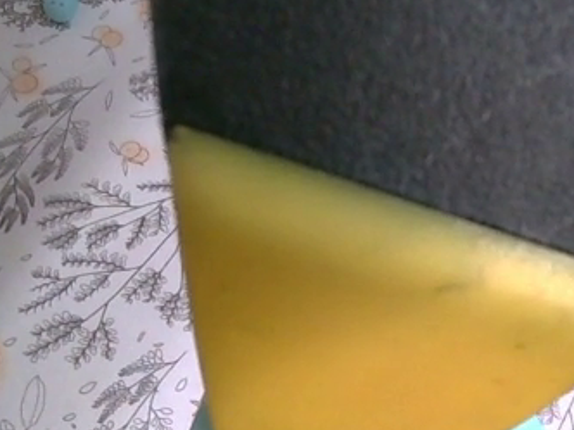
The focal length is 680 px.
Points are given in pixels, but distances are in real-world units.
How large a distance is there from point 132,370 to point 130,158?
10.3 cm

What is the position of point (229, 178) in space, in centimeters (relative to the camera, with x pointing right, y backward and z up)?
(-0.3, -3.9, 0.2)

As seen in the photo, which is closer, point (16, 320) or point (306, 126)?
point (306, 126)

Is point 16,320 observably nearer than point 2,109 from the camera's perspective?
Yes

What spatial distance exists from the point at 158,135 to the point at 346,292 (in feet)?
1.024

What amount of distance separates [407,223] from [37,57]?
35.0 centimetres

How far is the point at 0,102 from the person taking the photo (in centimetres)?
34.3

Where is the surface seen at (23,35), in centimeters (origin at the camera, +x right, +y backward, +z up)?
(-12.7, -36.2, 8.7)

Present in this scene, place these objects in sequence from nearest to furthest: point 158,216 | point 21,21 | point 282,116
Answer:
point 282,116 → point 158,216 → point 21,21

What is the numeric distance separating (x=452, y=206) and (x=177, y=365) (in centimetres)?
26.7

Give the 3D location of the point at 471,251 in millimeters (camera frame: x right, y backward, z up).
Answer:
(11, -39, -2)

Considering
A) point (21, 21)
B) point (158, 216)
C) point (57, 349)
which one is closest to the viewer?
point (57, 349)

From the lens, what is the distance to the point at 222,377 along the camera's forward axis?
0.171 ft

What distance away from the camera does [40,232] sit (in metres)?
0.314

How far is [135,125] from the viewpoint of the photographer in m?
0.345

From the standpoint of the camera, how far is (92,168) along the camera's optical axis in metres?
0.332

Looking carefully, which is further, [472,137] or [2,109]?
[2,109]

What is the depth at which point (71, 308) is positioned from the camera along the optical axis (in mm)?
300

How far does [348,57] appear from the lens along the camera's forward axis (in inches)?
1.52

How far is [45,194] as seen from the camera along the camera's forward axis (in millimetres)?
323

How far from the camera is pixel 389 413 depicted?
50 millimetres

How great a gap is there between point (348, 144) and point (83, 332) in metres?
0.277

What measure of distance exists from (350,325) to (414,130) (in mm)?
13
